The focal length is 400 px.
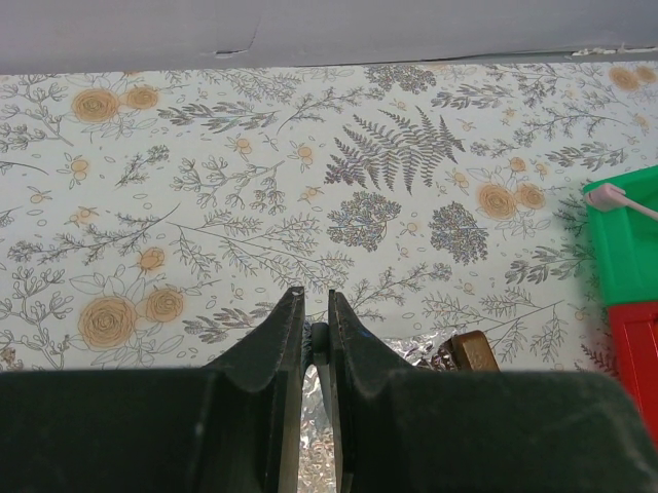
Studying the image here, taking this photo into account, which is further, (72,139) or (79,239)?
(72,139)

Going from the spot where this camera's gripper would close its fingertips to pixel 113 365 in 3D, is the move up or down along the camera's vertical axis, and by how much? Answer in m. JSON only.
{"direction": "down", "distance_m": 0.063}

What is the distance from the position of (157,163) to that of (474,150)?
12.19 inches

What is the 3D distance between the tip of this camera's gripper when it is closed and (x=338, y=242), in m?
0.202

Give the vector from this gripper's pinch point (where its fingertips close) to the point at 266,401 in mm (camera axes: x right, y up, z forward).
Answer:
(-6, -2, -97)

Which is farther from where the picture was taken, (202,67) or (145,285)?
(202,67)

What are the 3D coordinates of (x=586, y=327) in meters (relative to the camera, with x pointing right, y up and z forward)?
(0.238, -0.069, 0.358)

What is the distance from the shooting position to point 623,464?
0.029 meters

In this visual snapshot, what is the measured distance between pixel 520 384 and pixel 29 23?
0.450 meters

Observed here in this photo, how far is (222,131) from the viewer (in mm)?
374

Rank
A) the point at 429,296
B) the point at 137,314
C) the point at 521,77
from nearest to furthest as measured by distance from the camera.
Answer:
the point at 137,314
the point at 429,296
the point at 521,77

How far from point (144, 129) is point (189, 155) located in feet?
0.160

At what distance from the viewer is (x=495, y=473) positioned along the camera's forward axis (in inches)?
1.14

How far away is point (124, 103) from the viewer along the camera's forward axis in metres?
0.368

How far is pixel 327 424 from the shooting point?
0.290m

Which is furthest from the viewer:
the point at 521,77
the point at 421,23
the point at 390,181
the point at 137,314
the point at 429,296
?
the point at 521,77

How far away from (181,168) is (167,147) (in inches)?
1.03

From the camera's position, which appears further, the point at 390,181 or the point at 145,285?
the point at 390,181

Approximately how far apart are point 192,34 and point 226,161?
0.442 feet

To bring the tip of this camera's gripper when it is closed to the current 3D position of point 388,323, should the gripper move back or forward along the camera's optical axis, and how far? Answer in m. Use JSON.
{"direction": "forward", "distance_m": 0.179}

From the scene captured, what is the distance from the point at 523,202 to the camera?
40.0cm

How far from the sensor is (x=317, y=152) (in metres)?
0.382

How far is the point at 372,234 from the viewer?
0.358m

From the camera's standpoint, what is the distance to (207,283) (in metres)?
0.317

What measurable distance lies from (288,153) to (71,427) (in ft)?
1.185

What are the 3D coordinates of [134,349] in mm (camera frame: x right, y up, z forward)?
(-135, -72, 289)

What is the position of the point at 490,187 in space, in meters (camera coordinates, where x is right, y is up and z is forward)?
(0.169, 0.063, 0.400)
